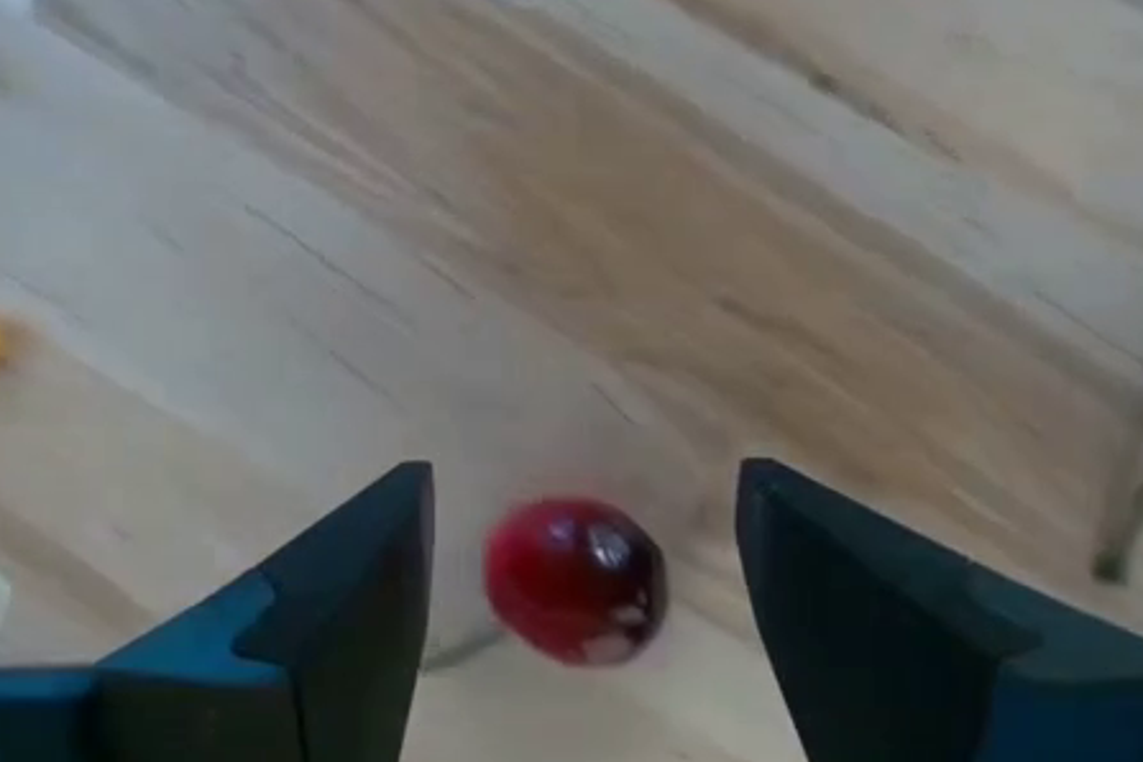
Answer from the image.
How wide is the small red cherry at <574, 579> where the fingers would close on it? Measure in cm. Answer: It's about 2.5 centimetres across.
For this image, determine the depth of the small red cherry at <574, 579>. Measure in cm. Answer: The camera is 10.8 centimetres from the small red cherry at <574, 579>.
